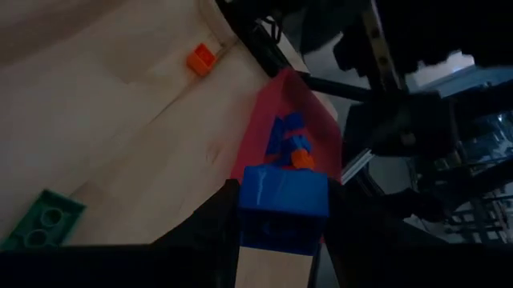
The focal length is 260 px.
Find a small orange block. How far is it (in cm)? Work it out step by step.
Position in the image: (202, 59)
Endpoints: (193, 69), (210, 52)
Apparent size = sqrt((210 - 193)^2 + (69 - 52)^2) = 24 px
True size: about 3.6 cm
Distance = focal length * true size / apparent size = 260 * 3.6 / 24 = 39.0 cm
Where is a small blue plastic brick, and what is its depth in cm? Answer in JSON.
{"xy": [280, 128], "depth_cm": 45.4}
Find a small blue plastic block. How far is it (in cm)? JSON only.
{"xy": [284, 211], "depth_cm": 8.8}
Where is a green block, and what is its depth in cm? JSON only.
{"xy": [42, 231], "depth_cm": 18.1}
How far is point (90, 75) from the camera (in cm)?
26.4
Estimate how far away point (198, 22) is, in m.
0.42
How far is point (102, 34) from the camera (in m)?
0.29
